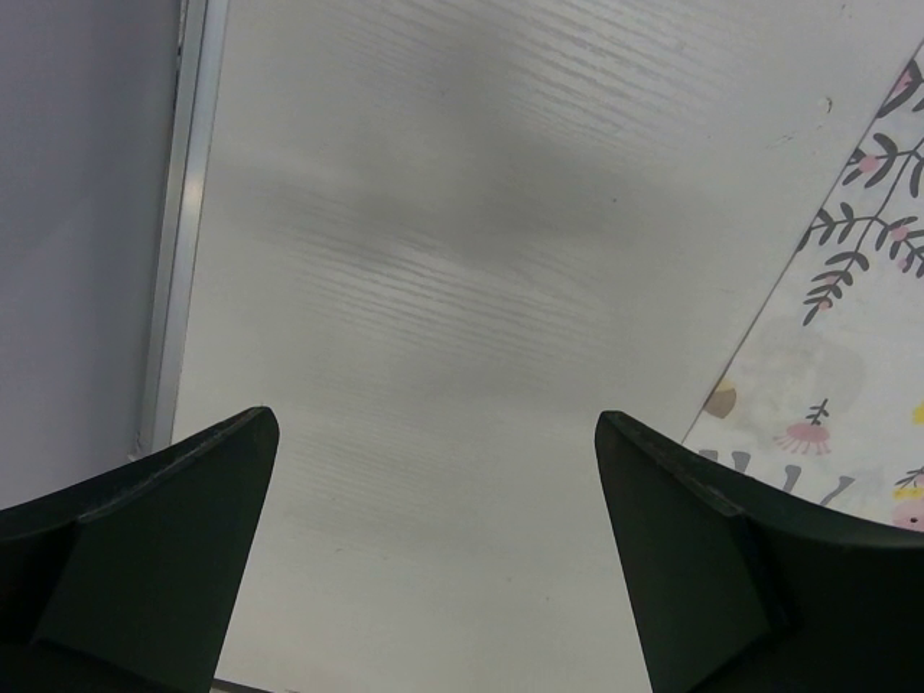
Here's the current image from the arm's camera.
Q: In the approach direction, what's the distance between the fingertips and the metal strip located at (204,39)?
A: ~0.116 metres
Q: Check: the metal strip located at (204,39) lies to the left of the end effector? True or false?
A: True
